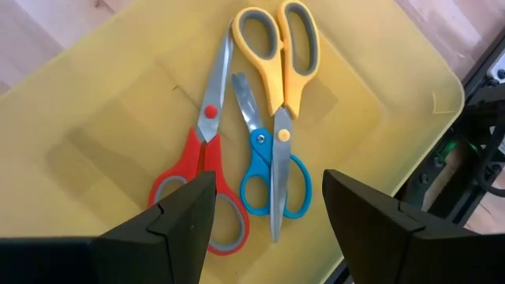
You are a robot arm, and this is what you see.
the yellow bin at (102, 95) vs the red scissors at (214, 162) nearest fingers = The red scissors
gripper-frame in-plane gripper move to the yellow scissors at (280, 55) = Right by 14 mm and up by 46 mm
the blue scissors at (264, 170) forward offset from the jaw tips along the tool axis = 84 mm
forward gap from the jaw tips along the tool axis to the yellow scissors at (280, 55) = 132 mm
